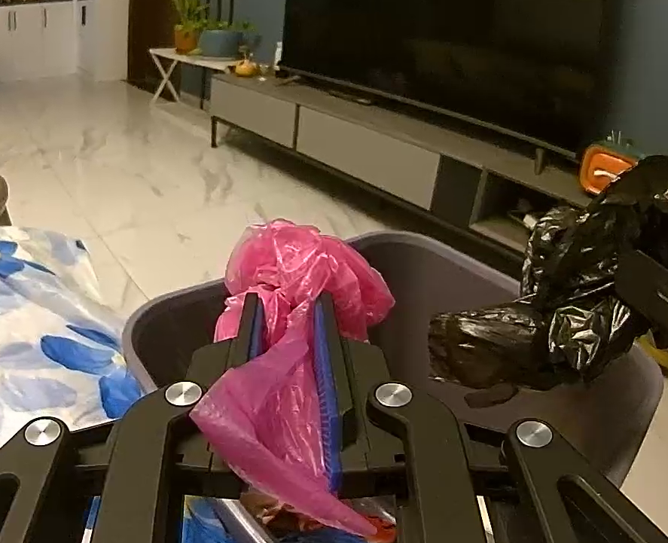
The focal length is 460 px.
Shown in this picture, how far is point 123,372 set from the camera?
0.791 feet

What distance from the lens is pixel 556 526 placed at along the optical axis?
0.175ft

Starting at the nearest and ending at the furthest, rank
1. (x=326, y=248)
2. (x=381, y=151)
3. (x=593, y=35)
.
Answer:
(x=326, y=248) → (x=593, y=35) → (x=381, y=151)

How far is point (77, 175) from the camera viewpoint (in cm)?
176.2

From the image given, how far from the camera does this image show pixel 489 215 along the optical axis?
1.350 m

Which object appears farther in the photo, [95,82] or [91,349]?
[95,82]

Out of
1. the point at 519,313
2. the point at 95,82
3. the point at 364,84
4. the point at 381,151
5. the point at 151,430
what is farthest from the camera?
the point at 95,82

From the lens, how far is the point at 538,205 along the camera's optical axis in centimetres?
135.2

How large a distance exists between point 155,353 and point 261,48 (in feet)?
8.111

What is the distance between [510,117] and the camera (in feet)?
4.444

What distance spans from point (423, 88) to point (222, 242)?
899mm

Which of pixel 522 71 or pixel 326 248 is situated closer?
pixel 326 248

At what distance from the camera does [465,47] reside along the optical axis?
1.376 meters

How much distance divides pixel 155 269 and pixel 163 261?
46mm

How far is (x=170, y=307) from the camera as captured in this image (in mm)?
235

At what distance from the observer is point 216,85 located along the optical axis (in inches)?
79.83

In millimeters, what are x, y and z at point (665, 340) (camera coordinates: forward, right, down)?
(123, 110, 28)

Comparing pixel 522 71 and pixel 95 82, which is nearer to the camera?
pixel 522 71

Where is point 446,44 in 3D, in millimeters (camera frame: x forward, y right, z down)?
(1419, 409, -769)

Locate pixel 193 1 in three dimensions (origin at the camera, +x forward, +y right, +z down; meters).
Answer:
(2.348, -0.840, -1.629)

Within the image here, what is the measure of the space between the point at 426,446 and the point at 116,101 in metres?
3.474

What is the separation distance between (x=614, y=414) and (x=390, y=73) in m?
1.630

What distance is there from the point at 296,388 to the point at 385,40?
1.756m
